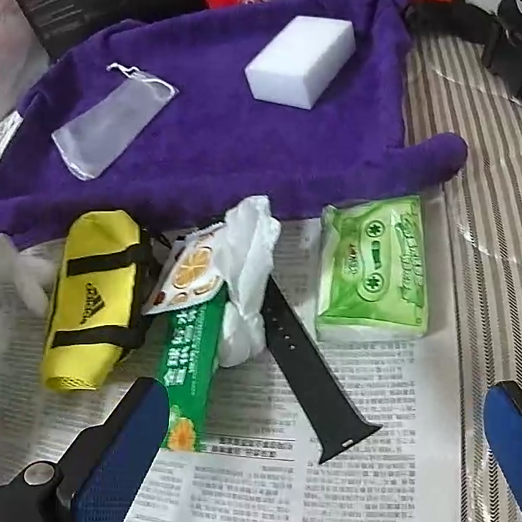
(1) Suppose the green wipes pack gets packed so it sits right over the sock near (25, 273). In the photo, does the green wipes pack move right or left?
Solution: left
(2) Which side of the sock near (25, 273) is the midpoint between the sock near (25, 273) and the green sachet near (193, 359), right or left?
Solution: right
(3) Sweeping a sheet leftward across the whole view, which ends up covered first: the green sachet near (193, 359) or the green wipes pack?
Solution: the green wipes pack
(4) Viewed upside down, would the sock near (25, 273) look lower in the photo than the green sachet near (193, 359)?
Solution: yes
